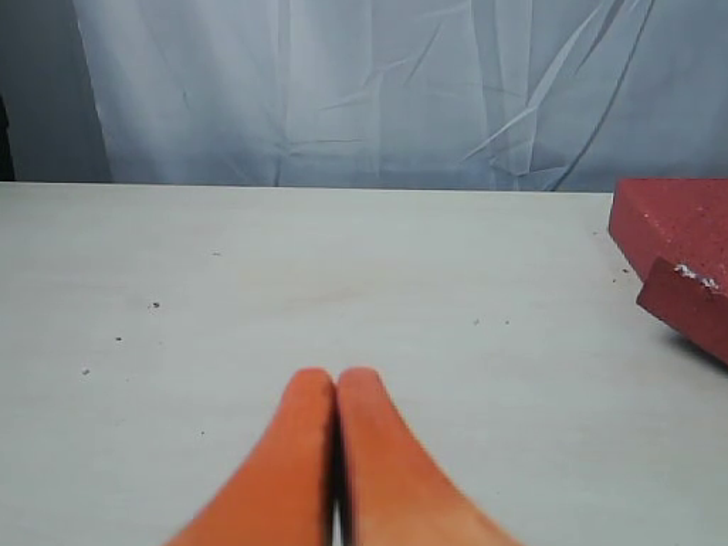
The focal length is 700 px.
The askew brick @ column 703, row 240 sits on which side of the fingers, left or right?
right
From this vantage point, how far off is the askew brick @ column 703, row 240, in cm? Leave out the unit.
48.4
